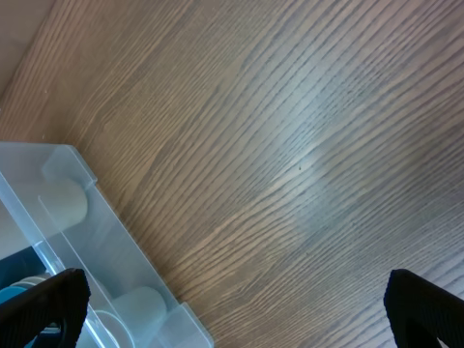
Operator: Figure out the distance from the fingertips to the container near column 14, row 198. Measure in centimeters. Number only.
Robot: 30.0
